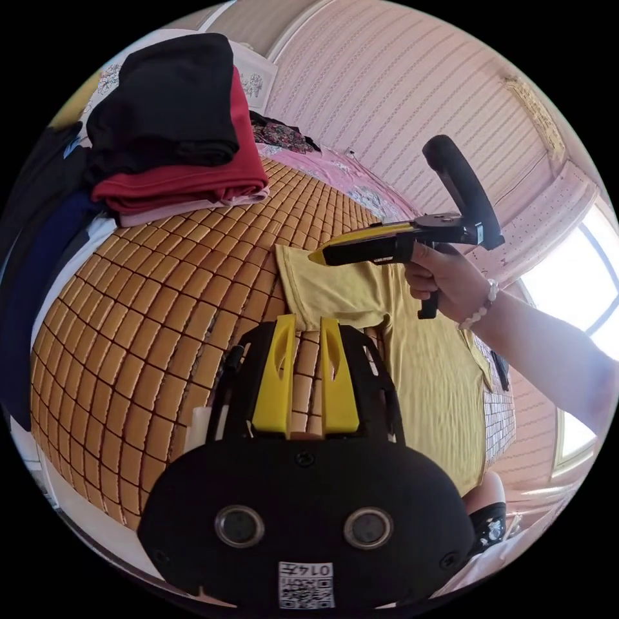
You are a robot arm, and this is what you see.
Q1. Find the distance between the spot at pixel (396, 343) and the camera. Roughly is fine. Tell me briefly.
A1. Around 28 centimeters.

Q2. Measure how much further back the spot at pixel (377, 305) is relative to the spot at pixel (180, 414). Roughly is fine. Tell me briefly.
A2. It's 19 centimeters deeper.

Q3. Camera-to-spot at pixel (327, 325) range? Roughly is fine. Tell me briefly.
A3. Somewhere near 11 centimeters.

Q4. Which sits closer to the camera, the spot at pixel (387, 165) or the spot at pixel (240, 401), in this frame? Tell me briefly.
A4. The spot at pixel (240, 401) is in front.

Q5. Give the depth of the spot at pixel (314, 171) relative to the camera. Roughly is fine. Tell me briefly.
A5. Maybe 55 centimeters.

